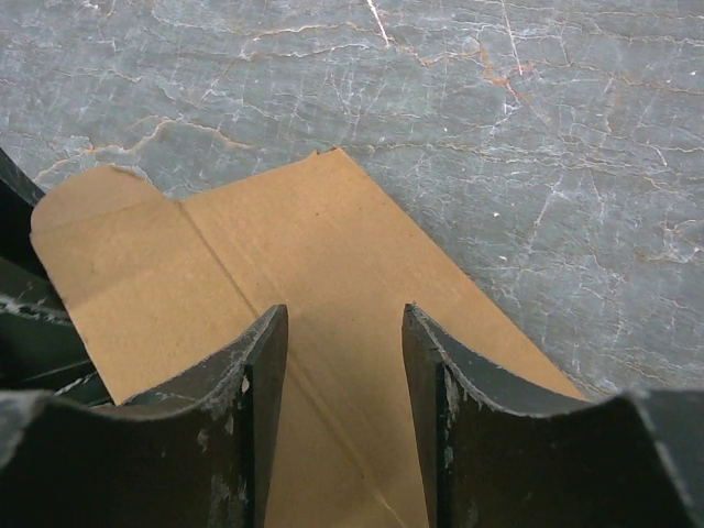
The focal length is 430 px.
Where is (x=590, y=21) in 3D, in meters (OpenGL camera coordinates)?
(0.147, 0.149, -0.261)

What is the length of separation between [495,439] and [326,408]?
0.304 feet

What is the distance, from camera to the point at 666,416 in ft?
0.11

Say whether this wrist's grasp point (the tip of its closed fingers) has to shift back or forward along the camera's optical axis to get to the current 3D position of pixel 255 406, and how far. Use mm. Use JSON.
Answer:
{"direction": "back", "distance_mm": 53}

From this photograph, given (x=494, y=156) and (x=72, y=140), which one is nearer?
(x=494, y=156)

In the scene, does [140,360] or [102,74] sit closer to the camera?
[140,360]

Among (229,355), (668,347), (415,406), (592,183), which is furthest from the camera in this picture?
(592,183)

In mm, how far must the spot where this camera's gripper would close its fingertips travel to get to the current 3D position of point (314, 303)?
18

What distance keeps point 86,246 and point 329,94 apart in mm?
192

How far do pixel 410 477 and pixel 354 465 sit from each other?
1.8 cm

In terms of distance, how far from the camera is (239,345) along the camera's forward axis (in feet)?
0.35

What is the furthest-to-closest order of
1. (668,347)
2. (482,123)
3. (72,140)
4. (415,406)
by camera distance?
(72,140) → (482,123) → (668,347) → (415,406)

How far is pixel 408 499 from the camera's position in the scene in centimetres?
13.1

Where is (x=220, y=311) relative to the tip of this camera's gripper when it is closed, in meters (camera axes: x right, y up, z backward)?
(-0.044, 0.001, -0.003)

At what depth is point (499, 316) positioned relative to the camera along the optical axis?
0.18 m

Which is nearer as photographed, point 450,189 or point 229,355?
point 229,355

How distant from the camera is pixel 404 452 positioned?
0.14m

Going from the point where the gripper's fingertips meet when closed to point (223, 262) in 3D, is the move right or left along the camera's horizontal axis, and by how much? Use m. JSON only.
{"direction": "left", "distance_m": 0.046}

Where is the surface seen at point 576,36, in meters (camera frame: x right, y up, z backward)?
(0.139, 0.140, -0.261)

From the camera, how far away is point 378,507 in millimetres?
128

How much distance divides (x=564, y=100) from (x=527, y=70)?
30mm

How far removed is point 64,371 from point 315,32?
0.27 m

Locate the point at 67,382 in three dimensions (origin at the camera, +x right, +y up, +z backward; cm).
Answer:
(-10.3, -4.3, -15.6)

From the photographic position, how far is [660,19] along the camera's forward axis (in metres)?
0.25

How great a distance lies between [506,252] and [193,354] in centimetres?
17.5

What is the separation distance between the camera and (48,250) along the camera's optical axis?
0.16 metres

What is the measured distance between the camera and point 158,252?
16.2 cm
